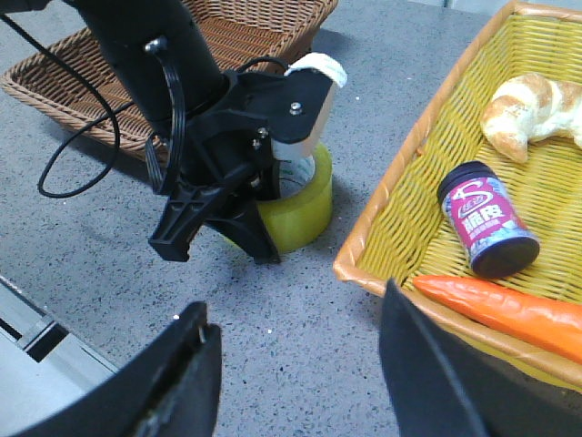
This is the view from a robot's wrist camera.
1. How far do the fingertips need to slide left or right to match up with the carrot at (544, 322), in centimetres? Count left as positive.
-15.2
2. how far the dark jar at (500, 245) from gripper fingers
[centimetres]
23.2
3. Within 4.5 cm, is the end effector aimed at the yellow basket at (401, 238)? Return a boolean.
False
4. so is the pink label at (477, 207) left of the tool tip or what
Return a boolean.
False
5. If we only count the gripper's forward direction, how far is the pink label at (477, 207) from the fingertips, in centimetres?
20.8
6. How much more must the gripper move forward for its fingers to be level with the yellow basket at (401, 238), in centimetres?
20.6
